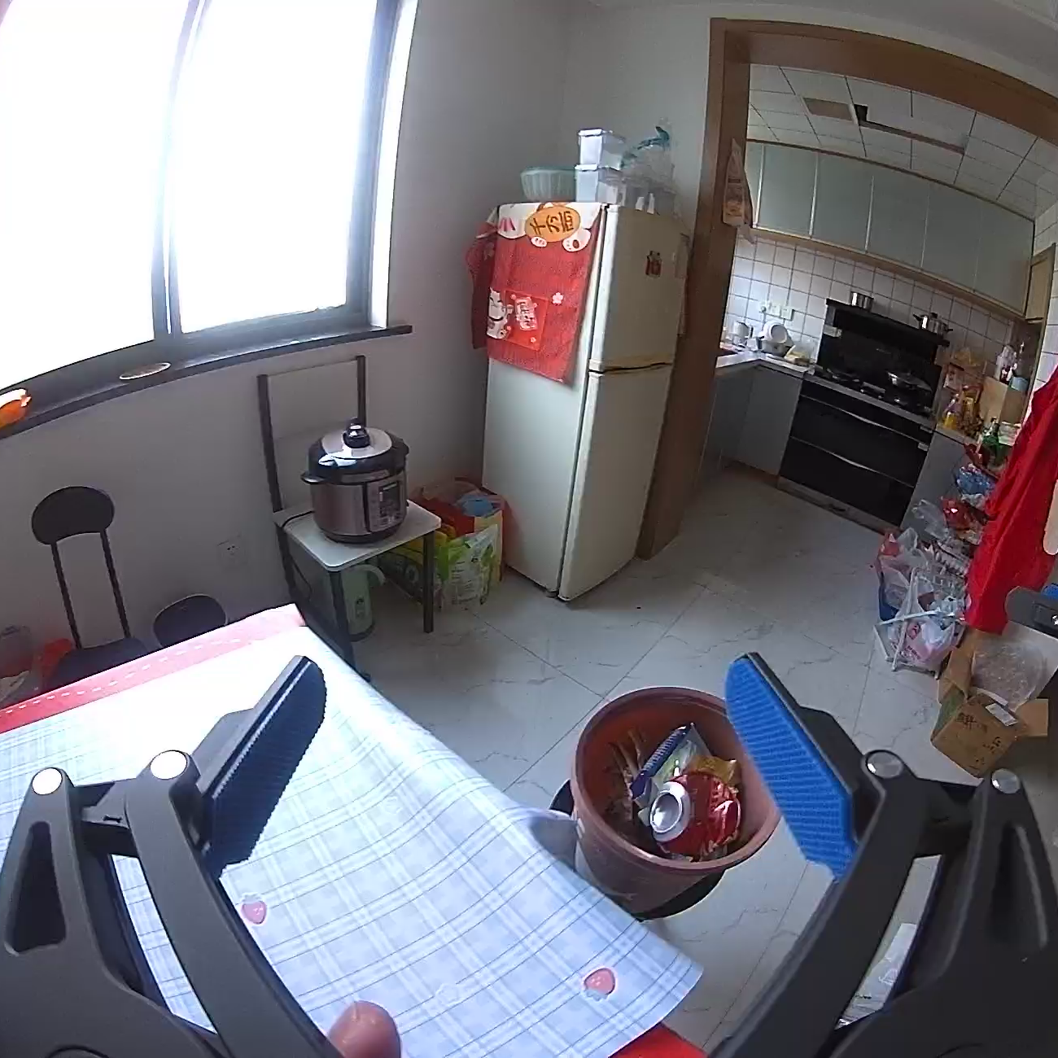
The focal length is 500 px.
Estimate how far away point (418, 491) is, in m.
1.88
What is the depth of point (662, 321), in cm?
152.9
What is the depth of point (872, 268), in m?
2.44
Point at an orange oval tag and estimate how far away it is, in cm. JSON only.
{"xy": [551, 222], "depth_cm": 132.0}
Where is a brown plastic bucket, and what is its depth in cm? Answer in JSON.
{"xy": [632, 876], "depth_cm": 43.1}
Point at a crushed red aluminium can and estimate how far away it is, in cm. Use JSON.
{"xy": [696, 813], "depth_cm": 44.8}
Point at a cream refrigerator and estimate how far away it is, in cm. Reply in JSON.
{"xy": [569, 449], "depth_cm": 157.2}
